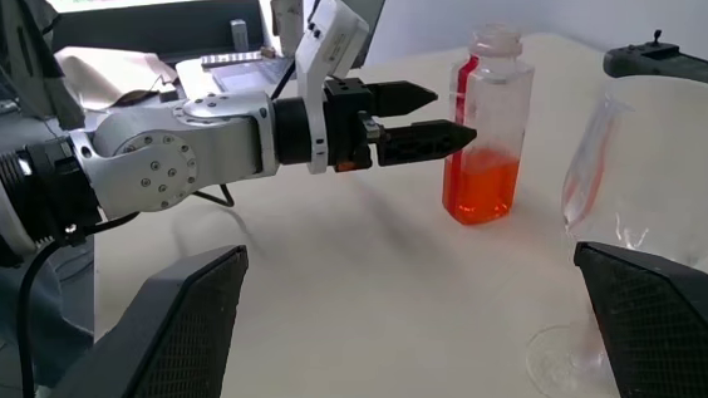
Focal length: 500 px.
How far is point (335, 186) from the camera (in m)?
0.478
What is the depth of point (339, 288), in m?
0.359
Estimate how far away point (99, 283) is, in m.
0.373
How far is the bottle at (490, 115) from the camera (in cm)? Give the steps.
Actual size: about 15.3 cm
Endpoints: (474, 223), (503, 30)
Size in pixels = sqrt((503 - 474)^2 + (223 - 30)^2) = 195 px
Depth = focal length * actual size / size in pixels = 500 * 15.3 / 195 = 39.2 cm
